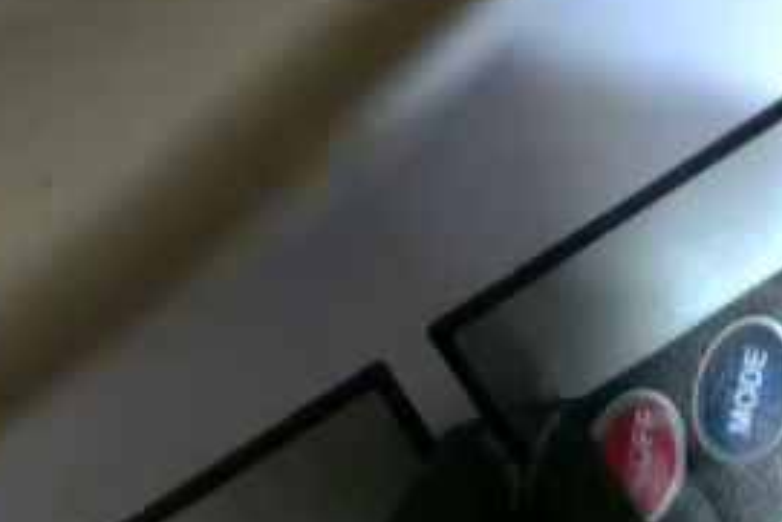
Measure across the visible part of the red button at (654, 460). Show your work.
Real span ~ 1.2 cm
Edge pixels: (623, 398), (672, 496)
Apparent span = sqrt((672 - 623)**2 + (496 - 398)**2) = 110 px
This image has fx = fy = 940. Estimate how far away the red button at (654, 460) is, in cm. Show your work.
Depth = focal length * real span / apparent span = 940 * 1.2 / 110 = 10.3 cm
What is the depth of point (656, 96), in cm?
9.8
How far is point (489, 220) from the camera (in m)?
0.097
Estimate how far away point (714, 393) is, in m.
0.099
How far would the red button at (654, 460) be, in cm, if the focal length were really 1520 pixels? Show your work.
Depth = focal length * real span / apparent span = 1520 * 1.2 / 110 = 16.6 cm
